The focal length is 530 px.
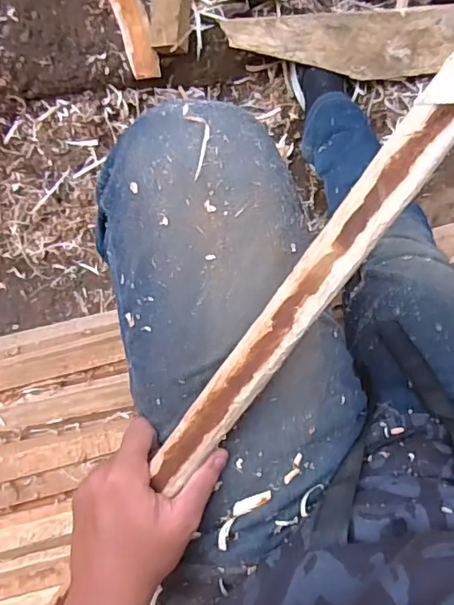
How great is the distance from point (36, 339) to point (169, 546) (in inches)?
23.95

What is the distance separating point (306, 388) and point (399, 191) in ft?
0.533

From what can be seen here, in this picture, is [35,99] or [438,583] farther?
[35,99]

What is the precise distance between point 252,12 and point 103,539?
0.888 metres

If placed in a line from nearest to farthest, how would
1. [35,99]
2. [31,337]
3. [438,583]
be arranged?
[438,583]
[31,337]
[35,99]

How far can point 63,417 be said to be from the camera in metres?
0.779

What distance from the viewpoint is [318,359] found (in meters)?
0.380

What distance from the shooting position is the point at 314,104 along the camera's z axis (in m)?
0.924

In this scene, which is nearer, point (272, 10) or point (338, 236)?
point (338, 236)

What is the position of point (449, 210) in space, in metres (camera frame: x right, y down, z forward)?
(0.407, -0.168, 0.924)

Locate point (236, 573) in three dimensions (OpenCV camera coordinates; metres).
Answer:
(0.008, 0.193, 0.381)

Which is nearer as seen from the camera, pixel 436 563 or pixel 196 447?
pixel 436 563

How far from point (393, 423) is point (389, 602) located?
0.538ft

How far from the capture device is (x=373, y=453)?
396 mm

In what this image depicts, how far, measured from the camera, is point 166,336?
349mm

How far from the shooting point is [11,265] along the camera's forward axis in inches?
41.63

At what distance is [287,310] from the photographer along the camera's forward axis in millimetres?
307

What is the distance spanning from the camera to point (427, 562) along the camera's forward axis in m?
0.285

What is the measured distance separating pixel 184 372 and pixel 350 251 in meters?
0.139

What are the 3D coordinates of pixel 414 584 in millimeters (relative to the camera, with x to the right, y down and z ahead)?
(101, 152, 276)

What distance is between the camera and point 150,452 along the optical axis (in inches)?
15.20

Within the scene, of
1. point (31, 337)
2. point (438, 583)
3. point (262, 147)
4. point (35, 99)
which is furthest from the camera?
point (35, 99)

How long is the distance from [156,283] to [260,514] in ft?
0.591
